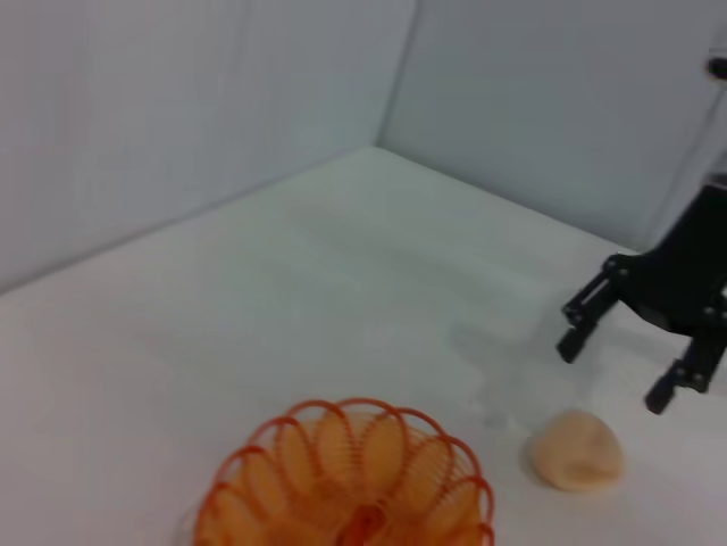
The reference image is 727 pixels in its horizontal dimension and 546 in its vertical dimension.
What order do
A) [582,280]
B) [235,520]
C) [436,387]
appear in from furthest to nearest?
[582,280] → [436,387] → [235,520]

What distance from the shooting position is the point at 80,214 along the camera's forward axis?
0.526 metres

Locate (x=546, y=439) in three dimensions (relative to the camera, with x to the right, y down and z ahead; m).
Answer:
(0.134, 0.115, 0.488)

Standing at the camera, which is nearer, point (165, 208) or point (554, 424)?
point (554, 424)

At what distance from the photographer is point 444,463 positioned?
1.308 ft

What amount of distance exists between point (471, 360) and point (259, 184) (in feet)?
1.040

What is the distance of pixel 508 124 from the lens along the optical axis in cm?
92.0

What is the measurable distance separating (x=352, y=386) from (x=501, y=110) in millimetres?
545

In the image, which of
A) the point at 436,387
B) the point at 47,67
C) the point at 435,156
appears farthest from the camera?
the point at 435,156

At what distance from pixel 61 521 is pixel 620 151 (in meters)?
0.763

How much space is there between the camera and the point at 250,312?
21.79 inches

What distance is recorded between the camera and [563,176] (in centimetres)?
91.4

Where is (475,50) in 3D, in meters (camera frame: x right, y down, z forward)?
(0.155, -0.293, 0.904)

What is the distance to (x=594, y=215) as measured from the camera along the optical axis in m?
0.917

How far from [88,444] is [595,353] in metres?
0.450

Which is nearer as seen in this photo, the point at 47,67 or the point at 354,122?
the point at 47,67

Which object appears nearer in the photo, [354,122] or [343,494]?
[343,494]

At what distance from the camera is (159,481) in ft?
1.273

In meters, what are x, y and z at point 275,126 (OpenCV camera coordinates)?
(-0.084, -0.156, 0.723)

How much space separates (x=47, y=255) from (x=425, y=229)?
1.349 feet

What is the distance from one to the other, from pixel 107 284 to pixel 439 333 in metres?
0.274

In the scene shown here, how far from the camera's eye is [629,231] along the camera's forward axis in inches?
35.71

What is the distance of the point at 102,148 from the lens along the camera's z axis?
1.684 ft
